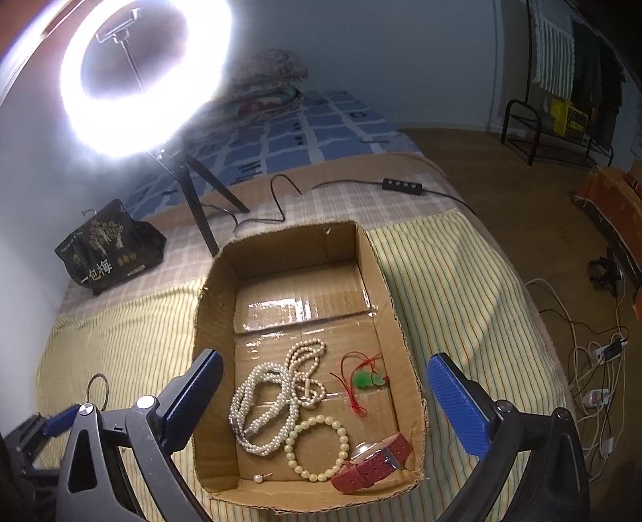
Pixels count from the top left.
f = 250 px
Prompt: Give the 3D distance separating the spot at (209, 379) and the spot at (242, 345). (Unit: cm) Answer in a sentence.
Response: It's about 17.5 centimetres.

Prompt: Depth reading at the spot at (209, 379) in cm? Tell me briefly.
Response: Maybe 8.9 centimetres.

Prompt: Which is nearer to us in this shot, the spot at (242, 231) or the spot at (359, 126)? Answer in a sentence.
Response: The spot at (242, 231) is closer.

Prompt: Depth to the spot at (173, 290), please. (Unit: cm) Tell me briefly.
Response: Looks like 32.0 centimetres.

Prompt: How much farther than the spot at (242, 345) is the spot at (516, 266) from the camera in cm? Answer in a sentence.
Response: It's 39.2 centimetres deeper.

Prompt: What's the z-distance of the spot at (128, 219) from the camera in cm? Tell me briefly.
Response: Close to 30.4 centimetres.

